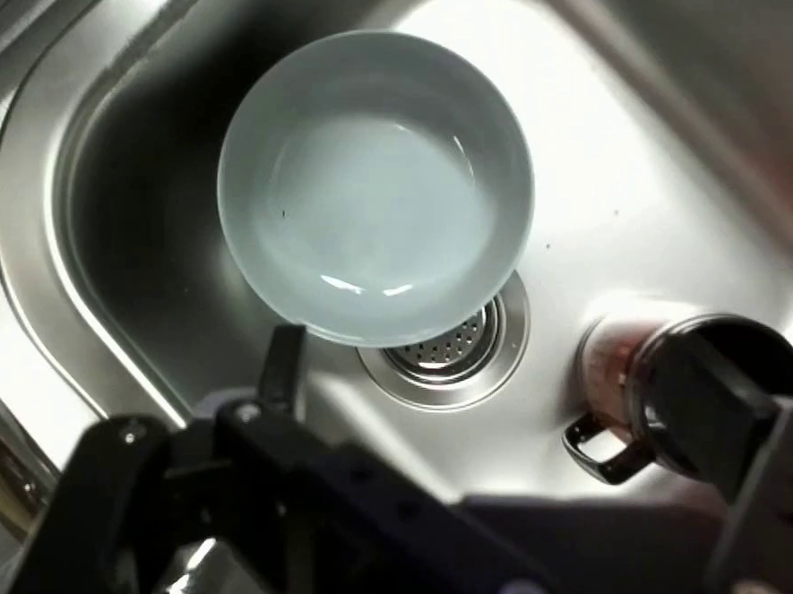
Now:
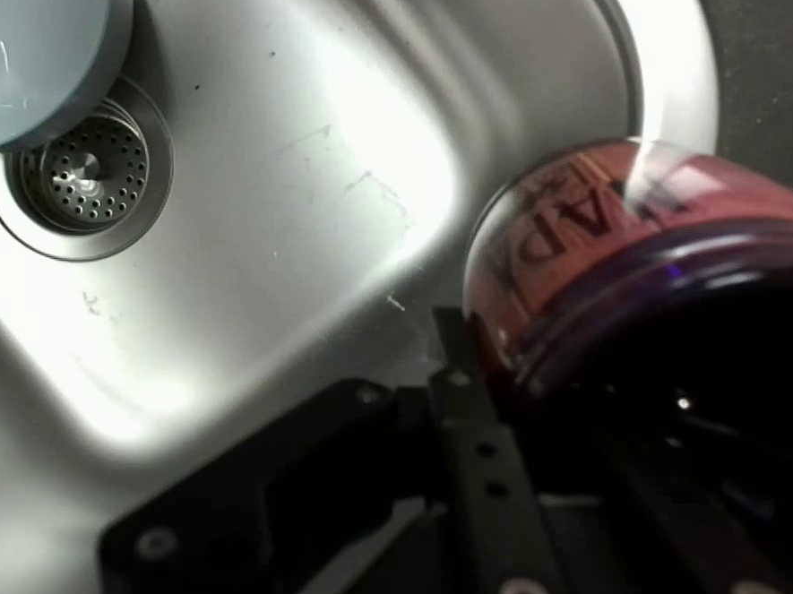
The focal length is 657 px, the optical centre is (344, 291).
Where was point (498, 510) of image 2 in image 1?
on the gripper
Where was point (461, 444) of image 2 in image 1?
on the gripper
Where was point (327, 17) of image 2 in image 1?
[662, 175]
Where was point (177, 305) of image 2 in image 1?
[541, 441]
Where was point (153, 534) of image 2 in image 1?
on the gripper
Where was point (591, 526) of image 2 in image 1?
on the gripper
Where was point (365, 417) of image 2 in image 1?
on the gripper
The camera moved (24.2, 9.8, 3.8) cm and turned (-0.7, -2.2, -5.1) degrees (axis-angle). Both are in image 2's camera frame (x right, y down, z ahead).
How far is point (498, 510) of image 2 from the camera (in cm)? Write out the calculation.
Match in image 1: it moves with the camera, so can't triangulate
Depth ≈ 8.6 cm
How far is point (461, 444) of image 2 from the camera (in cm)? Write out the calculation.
Match in image 1: it moves with the camera, so can't triangulate
Depth ≈ 10.1 cm
